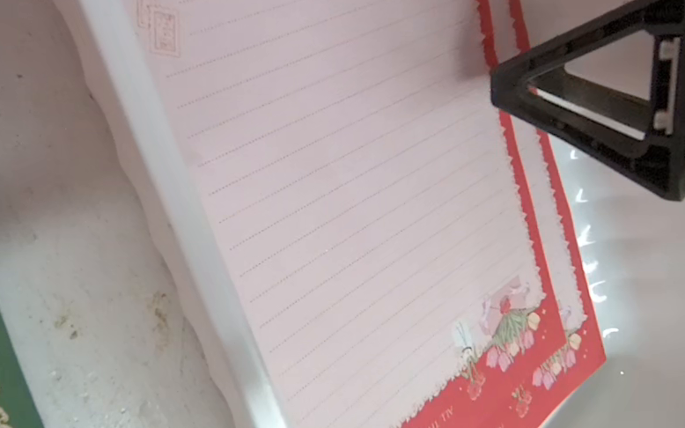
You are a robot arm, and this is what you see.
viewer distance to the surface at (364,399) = 23 cm.
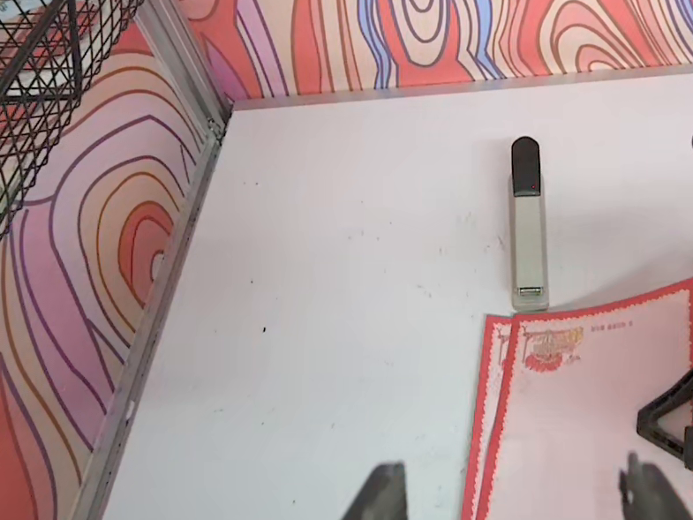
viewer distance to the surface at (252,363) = 56 cm.
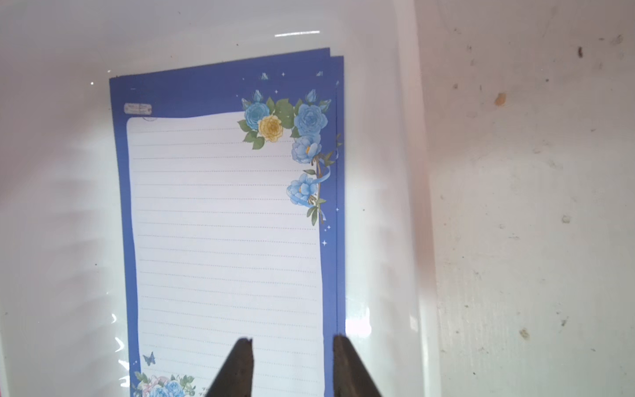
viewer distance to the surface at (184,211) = 22 cm.
